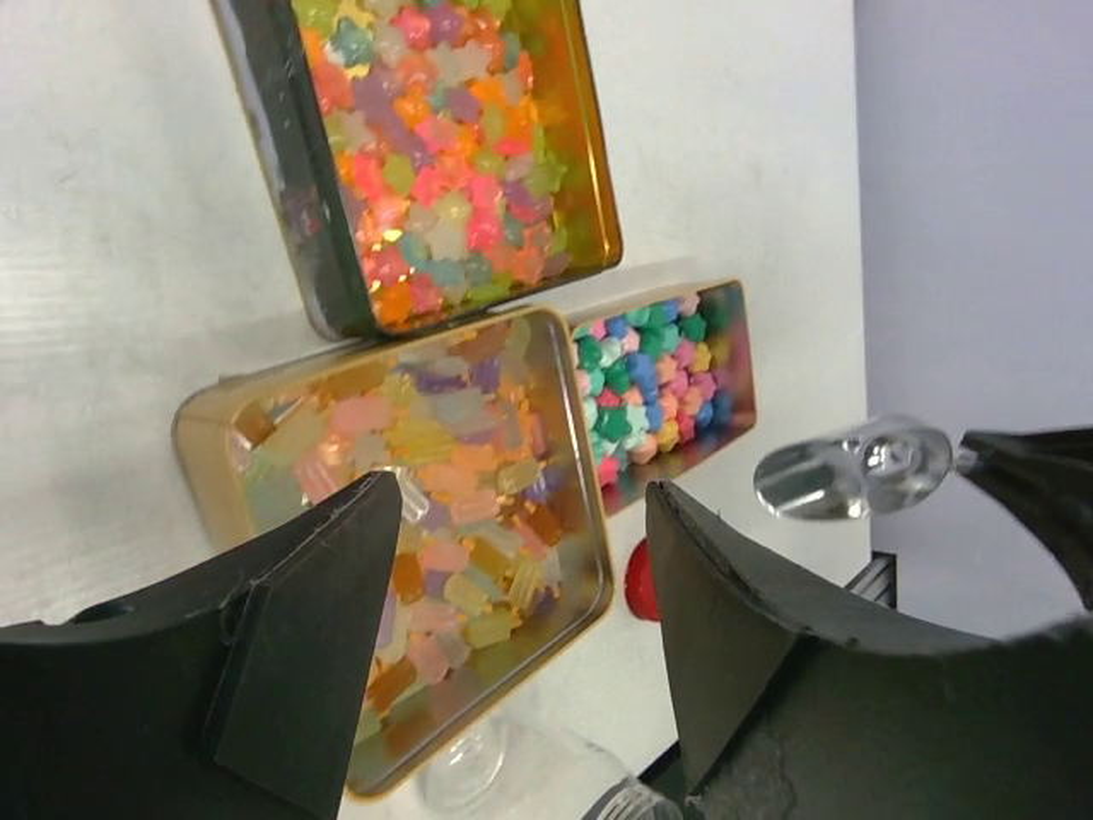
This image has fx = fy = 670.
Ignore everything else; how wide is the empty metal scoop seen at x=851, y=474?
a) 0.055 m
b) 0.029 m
a

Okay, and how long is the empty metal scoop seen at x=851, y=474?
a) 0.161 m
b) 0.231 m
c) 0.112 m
c

